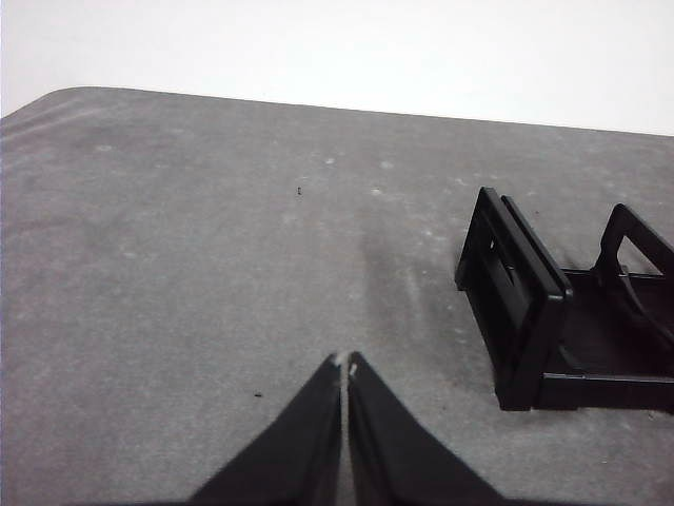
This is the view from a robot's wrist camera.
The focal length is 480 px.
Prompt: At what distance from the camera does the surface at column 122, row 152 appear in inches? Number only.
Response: 20.2

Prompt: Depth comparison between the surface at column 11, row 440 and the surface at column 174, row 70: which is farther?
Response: surface at column 174, row 70

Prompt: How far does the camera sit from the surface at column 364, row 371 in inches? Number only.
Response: 4.3

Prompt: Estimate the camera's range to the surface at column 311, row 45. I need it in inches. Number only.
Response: 25.9

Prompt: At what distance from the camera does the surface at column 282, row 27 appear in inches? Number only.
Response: 25.4

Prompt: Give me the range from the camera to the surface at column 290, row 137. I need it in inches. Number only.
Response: 23.4

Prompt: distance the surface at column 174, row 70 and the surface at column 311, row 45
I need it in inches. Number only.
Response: 7.8

